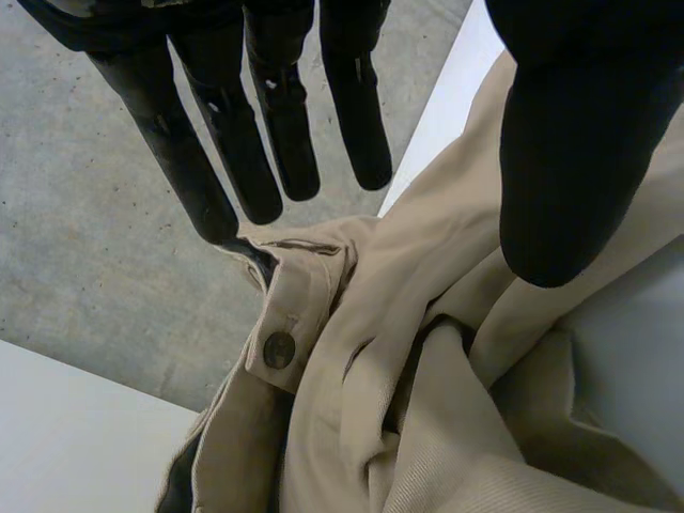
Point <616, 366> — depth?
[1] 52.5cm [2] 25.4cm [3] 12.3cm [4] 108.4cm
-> 3
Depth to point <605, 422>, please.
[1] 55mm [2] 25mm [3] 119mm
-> 3
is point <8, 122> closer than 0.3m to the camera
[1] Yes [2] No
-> 2
